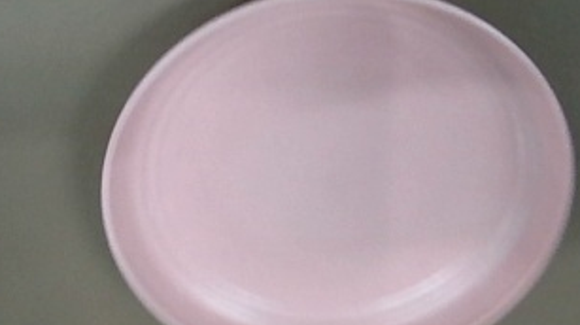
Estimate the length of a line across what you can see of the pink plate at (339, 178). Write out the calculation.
Physical size ≈ 19.9 cm
Edges: (101, 182), (573, 182)
Apparent size = 573 − 101 = 472 px
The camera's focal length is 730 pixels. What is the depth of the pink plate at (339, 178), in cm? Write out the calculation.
Depth = focal length × physical size ÷ apparent size = 730 × 19.9 ÷ 472 = 30.8 cm
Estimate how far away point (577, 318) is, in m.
0.376
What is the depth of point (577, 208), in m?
0.342
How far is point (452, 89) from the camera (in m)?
0.302
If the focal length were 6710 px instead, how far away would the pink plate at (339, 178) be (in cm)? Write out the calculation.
Depth = focal length × physical size ÷ apparent size = 6710 × 19.9 ÷ 472 = 282.9 cm
